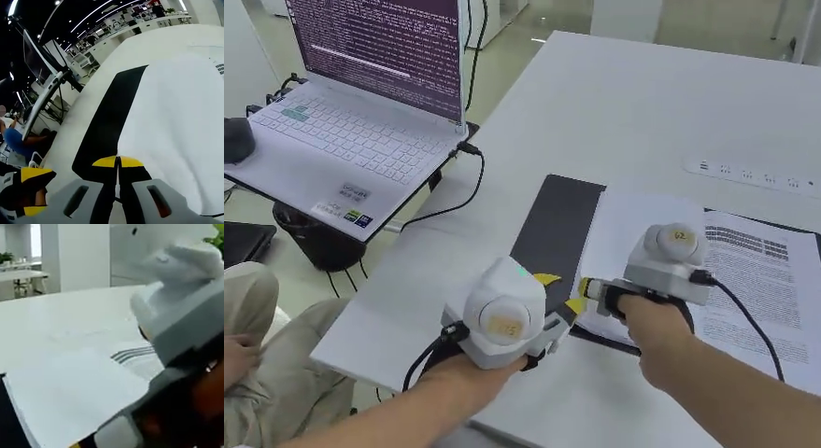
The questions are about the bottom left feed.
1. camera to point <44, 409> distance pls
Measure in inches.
11.7 inches, roughly.
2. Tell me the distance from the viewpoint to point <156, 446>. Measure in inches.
Approximately 5.1 inches.
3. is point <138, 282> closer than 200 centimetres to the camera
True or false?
False.
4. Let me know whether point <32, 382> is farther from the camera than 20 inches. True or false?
False.
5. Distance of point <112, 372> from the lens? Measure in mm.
About 383 millimetres.
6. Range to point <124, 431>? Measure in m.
I'd say 0.131 metres.
